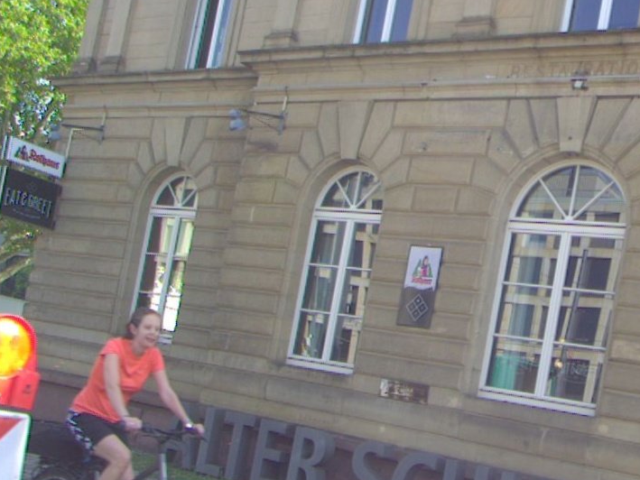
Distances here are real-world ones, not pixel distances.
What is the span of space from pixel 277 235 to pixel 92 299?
15.0 feet

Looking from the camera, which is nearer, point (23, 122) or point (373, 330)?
point (373, 330)

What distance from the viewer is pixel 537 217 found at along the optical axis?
11.3 m

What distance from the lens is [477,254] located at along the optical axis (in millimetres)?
10790

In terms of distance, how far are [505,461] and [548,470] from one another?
0.57 m

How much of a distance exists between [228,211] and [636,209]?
694 cm

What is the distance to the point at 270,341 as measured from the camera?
41.4 feet

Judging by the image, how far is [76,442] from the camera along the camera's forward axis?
574cm

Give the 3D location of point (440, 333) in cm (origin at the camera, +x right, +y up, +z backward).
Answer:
(145, -108, -1084)

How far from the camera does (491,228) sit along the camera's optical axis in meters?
10.8

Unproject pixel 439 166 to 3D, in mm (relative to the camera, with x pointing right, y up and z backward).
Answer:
(1509, 897, -11456)

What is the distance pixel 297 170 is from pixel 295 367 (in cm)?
267

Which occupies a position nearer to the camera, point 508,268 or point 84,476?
point 84,476

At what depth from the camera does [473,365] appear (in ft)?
34.6

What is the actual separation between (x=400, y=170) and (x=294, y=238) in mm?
1910

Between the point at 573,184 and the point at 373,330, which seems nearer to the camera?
the point at 573,184

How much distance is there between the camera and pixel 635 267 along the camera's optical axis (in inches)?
370

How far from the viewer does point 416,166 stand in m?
11.7

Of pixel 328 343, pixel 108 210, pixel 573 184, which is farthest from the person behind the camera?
pixel 108 210

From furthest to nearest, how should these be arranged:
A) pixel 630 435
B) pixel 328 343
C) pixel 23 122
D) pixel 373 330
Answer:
pixel 23 122
pixel 328 343
pixel 373 330
pixel 630 435

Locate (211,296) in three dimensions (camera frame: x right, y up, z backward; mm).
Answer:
(-1608, -850, -14261)

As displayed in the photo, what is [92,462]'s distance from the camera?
5.66m

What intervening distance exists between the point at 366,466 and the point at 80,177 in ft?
28.4
